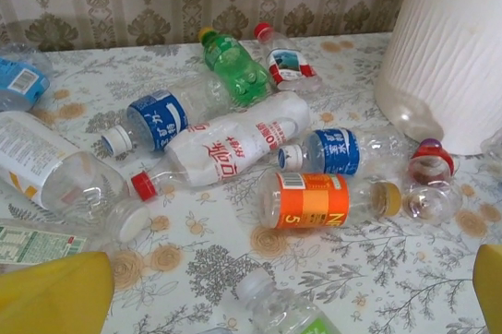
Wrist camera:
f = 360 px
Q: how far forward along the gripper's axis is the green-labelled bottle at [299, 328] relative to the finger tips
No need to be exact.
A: 11 cm
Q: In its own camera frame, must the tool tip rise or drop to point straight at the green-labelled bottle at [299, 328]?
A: down
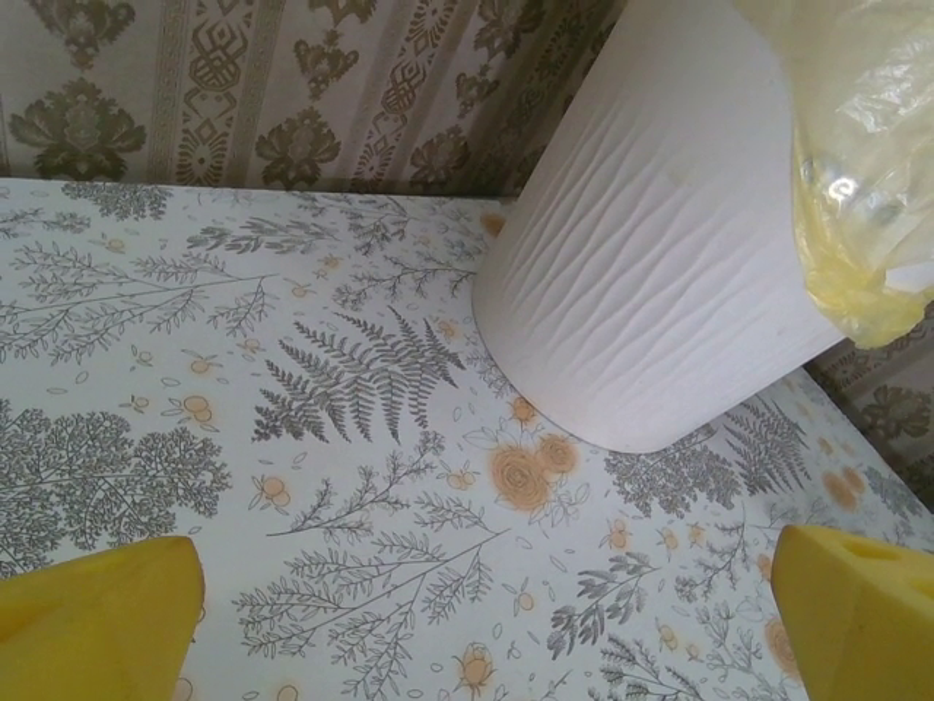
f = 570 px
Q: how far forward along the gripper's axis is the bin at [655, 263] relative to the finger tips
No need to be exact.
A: 23 cm
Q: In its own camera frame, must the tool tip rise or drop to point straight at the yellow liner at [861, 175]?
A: up
